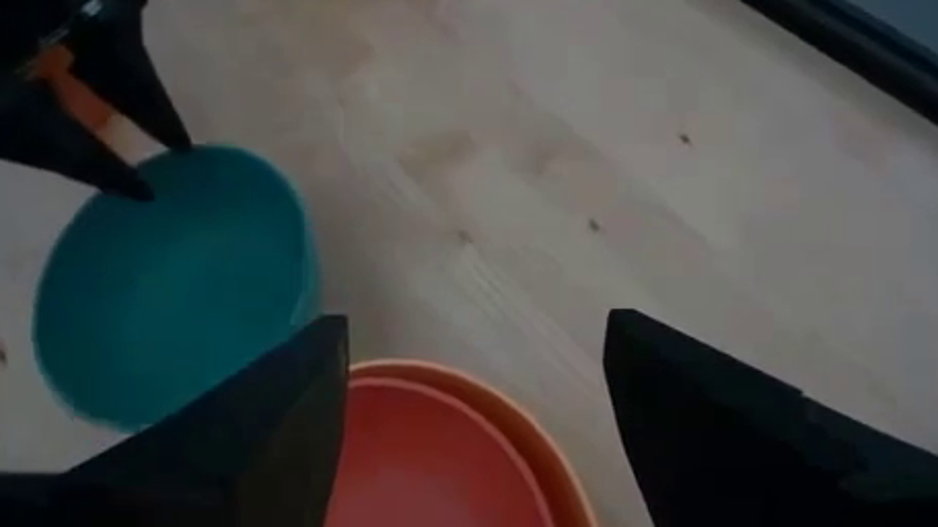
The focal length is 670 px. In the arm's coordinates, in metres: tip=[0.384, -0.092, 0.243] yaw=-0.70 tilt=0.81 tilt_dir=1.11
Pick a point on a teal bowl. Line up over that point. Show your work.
Teal bowl: at (182, 276)
Going straight down, the gripper lands at: (543, 452)
Offset right in the image ≈ -0.188 m
Offset up in the image ≈ 0.095 m
Image right, in the arm's axes = (cos(yaw), sin(yaw)) = (cos(-0.70), sin(-0.70)) = (0.765, -0.644)
Image up, in the arm's axes = (-sin(yaw), cos(yaw)) = (0.644, 0.765)
Move = offset right × image right + offset up × image up = -0.188 × (0.765, -0.644) + 0.095 × (0.644, 0.765) = (-0.083, 0.194) m
Goal = tip + move = (0.384, -0.092) + (-0.083, 0.194) = (0.301, 0.102) m
Length of the move = √((-0.083)² + 0.194²) = 0.211 m
Lined up before the move (within 0.02 m)? 0.211 ≥ 0.02, so no
